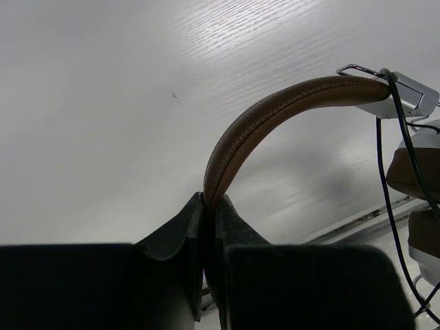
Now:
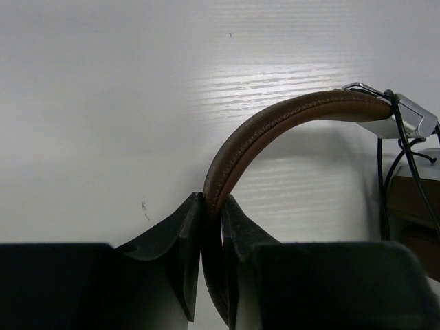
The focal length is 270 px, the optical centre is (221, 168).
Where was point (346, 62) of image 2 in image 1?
out of view
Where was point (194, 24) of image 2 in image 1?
out of view
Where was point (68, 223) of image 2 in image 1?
[130, 125]
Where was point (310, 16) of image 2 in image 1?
out of view
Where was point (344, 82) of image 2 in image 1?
out of view
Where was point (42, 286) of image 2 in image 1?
on the gripper
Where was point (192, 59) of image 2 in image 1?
out of view
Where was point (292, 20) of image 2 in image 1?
out of view
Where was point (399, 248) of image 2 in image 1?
on the gripper
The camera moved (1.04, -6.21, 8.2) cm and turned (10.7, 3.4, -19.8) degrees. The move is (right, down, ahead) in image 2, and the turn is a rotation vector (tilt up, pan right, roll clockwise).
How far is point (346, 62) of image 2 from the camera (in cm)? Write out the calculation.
Same point in image 1: out of view, so can't triangulate
Depth by eye ~ 19.4 cm
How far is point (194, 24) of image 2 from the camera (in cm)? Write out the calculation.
Same point in image 1: out of view, so can't triangulate
Depth by eye ~ 18.8 cm
